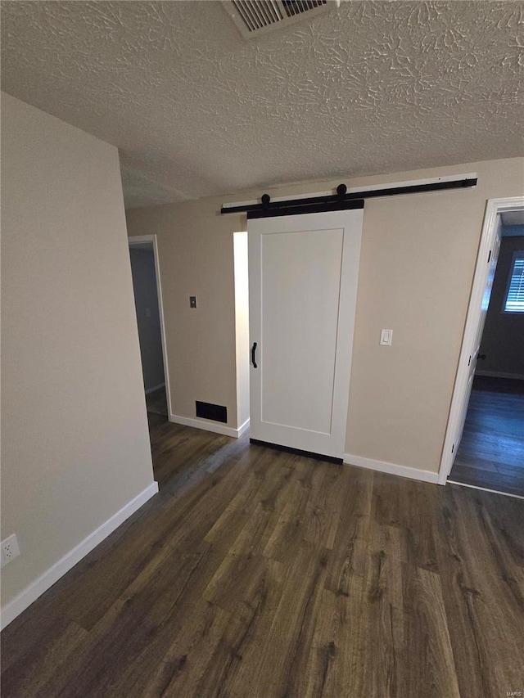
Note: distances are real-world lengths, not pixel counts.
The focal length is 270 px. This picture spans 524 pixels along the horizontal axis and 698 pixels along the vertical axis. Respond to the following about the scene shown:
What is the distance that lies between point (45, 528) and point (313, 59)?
2.34 metres

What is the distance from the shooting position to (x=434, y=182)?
176 cm

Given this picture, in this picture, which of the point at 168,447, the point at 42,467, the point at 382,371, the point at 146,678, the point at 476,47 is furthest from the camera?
the point at 168,447

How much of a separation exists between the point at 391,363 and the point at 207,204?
2.08 m

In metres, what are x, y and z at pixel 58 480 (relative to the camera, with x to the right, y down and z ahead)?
(-1.06, 0.68, 1.41)

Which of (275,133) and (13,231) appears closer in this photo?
(13,231)

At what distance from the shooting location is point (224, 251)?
244 centimetres

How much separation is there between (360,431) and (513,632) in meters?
1.27

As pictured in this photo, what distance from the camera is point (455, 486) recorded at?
2131 mm

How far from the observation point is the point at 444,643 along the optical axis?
3.89 ft

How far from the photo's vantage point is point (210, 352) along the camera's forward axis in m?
2.74

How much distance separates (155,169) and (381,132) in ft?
4.62

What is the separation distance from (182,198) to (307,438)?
245cm

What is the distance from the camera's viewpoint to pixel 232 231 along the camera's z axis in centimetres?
238

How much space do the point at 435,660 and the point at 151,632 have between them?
1.23 meters

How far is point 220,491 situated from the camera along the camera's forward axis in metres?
2.09

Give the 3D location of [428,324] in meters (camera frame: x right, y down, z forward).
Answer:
(1.21, -0.18, 1.96)

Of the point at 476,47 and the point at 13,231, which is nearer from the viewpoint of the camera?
the point at 476,47

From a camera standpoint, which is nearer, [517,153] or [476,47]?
[476,47]

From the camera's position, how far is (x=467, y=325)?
187cm

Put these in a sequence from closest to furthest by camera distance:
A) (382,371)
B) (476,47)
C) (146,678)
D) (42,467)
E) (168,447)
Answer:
(476,47) < (146,678) < (42,467) < (382,371) < (168,447)

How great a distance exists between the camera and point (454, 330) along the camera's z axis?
1.91 metres

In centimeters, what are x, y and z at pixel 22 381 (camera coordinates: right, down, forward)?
(-108, 15, 122)
